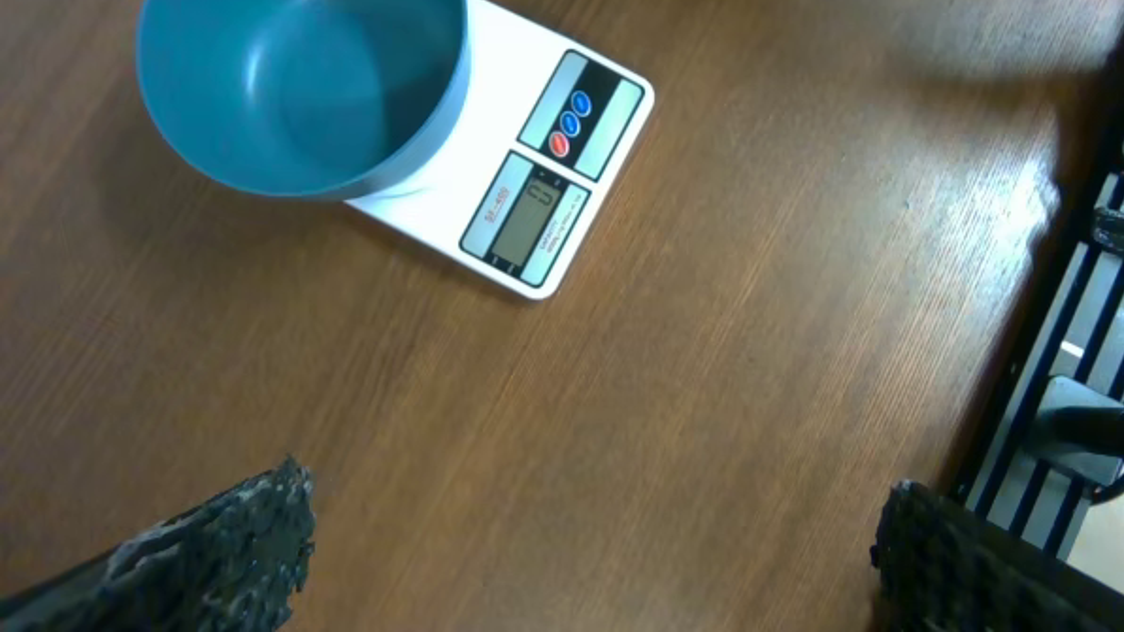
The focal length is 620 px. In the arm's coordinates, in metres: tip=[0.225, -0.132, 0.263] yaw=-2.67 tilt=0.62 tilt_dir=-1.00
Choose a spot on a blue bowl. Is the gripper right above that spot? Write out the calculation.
Blue bowl: at (304, 46)
Going straight down, the gripper lands at: (634, 423)
Gap right in the image ≈ -0.195 m
Gap up in the image ≈ 0.221 m
Image right, in the arm's axes = (cos(yaw), sin(yaw)) = (cos(-2.67), sin(-2.67)) = (-0.891, -0.454)
Image up, in the arm's axes = (-sin(yaw), cos(yaw)) = (0.454, -0.891)
Move = gap right · image right + gap up · image up = -0.195 · (-0.891, -0.454) + 0.221 · (0.454, -0.891) = (0.274, -0.108) m
Target = tip + move = (0.225, -0.132) + (0.274, -0.108) = (0.499, -0.240) m
Distance to move = √(0.274² + (-0.108)²) = 0.295 m
Lined up (within 0.02 m)? 0.295 ≥ 0.02, so no
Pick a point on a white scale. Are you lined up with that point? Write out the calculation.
White scale: at (500, 200)
Going straight down, the gripper lands at: (634, 423)
Gap right in the image ≈ -0.079 m
Gap up in the image ≈ 0.131 m
Image right, in the arm's axes = (cos(yaw), sin(yaw)) = (cos(-2.67), sin(-2.67)) = (-0.891, -0.454)
Image up, in the arm's axes = (-sin(yaw), cos(yaw)) = (0.454, -0.891)
Move = gap right · image right + gap up · image up = -0.079 · (-0.891, -0.454) + 0.131 · (0.454, -0.891) = (0.130, -0.081) m
Target = tip + move = (0.225, -0.132) + (0.130, -0.081) = (0.355, -0.213) m
Distance to move = √(0.130² + (-0.081)²) = 0.153 m
Lined up (within 0.02 m)? 0.153 ≥ 0.02, so no
